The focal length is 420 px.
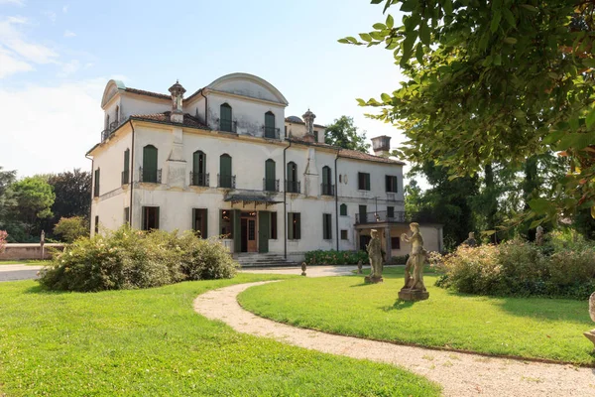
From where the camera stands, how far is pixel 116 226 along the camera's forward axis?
26.0m

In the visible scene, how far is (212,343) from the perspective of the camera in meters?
6.36

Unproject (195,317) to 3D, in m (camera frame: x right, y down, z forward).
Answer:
(-2.08, 2.42, 8.59)

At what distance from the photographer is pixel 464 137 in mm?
3406

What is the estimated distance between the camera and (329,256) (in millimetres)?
28641

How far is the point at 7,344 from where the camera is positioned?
6246 millimetres

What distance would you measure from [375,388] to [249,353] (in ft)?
6.77

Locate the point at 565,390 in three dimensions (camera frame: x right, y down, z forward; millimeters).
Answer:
(2930, 2096, 4598)

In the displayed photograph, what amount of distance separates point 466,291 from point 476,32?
11550mm

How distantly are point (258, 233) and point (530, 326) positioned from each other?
21726 mm

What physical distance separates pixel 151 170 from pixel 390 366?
22140 millimetres

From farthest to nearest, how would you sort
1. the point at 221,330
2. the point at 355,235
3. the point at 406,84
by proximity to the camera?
the point at 355,235 → the point at 221,330 → the point at 406,84

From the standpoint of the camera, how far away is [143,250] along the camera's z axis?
1505cm

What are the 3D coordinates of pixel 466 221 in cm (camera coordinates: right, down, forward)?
(1383, 191, 3444)

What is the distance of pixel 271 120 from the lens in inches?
1166

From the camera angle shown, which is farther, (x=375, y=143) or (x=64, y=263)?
(x=375, y=143)

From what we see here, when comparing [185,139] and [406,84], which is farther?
[185,139]

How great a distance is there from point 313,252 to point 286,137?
29.4ft

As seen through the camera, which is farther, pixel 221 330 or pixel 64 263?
pixel 64 263

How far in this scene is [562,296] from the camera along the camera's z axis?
11500 mm

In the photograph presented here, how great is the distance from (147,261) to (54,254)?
10.5 ft

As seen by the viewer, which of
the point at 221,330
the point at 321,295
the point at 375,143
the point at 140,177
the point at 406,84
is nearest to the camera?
the point at 406,84

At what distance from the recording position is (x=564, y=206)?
2012 millimetres
